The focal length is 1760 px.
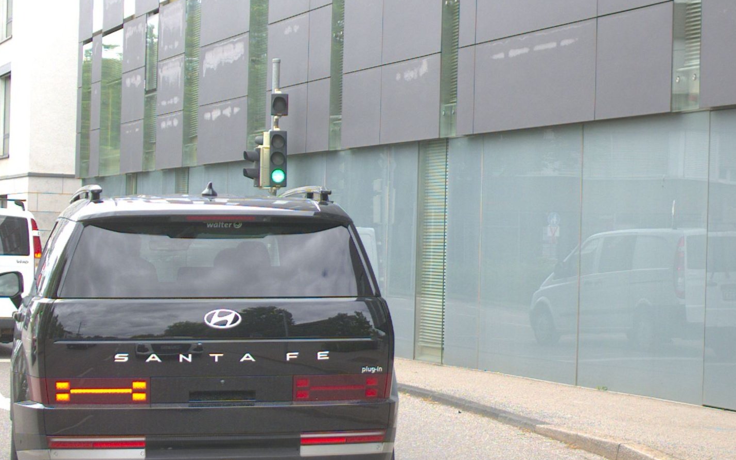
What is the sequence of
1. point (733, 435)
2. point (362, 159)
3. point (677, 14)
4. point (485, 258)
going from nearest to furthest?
point (733, 435) < point (677, 14) < point (485, 258) < point (362, 159)

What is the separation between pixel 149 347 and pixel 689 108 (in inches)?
409

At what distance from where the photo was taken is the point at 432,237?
75.5ft

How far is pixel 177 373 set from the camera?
7631mm

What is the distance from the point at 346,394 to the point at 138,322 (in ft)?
3.17

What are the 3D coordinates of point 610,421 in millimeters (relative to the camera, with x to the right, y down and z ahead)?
(2025, 1585, 14688)

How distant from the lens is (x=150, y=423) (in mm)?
7548

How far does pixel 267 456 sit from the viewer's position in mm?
7710

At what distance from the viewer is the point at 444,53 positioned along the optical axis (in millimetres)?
22322

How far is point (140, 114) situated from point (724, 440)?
2536 cm

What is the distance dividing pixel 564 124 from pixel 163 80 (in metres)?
17.9

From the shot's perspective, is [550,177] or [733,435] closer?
[733,435]

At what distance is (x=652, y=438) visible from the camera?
13.0 meters

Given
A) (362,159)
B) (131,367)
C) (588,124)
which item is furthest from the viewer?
(362,159)

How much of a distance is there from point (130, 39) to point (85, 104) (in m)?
9.14

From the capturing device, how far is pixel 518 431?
46.2ft

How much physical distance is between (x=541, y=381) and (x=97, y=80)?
79.0 feet

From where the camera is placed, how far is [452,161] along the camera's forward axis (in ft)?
73.5

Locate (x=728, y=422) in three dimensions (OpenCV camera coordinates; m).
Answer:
(3.09, 1.64, 15.11)

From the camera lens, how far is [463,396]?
54.7 ft

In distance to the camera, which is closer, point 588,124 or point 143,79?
point 588,124

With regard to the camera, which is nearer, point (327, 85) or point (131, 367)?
point (131, 367)

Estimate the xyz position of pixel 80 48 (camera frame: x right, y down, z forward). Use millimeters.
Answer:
(-7834, -4918, 48134)
